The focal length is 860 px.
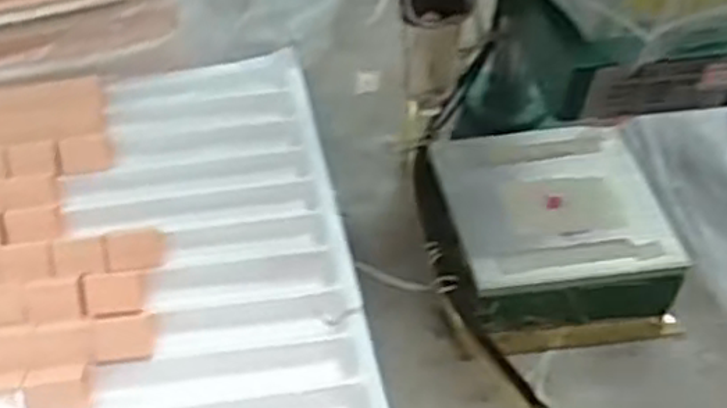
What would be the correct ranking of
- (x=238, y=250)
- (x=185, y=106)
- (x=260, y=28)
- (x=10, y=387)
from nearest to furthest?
1. (x=10, y=387)
2. (x=238, y=250)
3. (x=185, y=106)
4. (x=260, y=28)

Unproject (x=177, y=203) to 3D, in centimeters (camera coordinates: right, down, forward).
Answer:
(-11.5, -0.1, 52.4)

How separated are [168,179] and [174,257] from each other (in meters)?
0.066

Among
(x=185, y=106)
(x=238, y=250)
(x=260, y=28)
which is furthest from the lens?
(x=260, y=28)

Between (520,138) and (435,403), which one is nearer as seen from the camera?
(435,403)

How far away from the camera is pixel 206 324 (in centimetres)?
46.4

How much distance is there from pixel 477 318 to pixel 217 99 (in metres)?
0.227

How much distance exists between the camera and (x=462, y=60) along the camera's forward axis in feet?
1.974

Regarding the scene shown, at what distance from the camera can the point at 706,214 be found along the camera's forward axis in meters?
0.584

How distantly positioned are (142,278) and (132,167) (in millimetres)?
99

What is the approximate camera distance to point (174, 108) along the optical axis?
1.915 ft

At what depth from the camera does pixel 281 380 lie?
1.470 ft

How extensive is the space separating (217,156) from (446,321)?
179mm

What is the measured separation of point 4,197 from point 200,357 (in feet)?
0.540

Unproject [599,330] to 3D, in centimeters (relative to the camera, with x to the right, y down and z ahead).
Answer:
(14.1, 7.9, 55.1)

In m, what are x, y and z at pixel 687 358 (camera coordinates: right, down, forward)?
(0.189, 0.094, 0.542)

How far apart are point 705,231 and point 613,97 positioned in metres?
0.176

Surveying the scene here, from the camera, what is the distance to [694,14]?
415 millimetres

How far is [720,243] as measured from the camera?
562 millimetres

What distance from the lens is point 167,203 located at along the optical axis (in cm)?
52.3

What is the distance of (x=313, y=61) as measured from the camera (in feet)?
2.229

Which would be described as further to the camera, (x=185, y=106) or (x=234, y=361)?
(x=185, y=106)

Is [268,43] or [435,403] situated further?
[268,43]
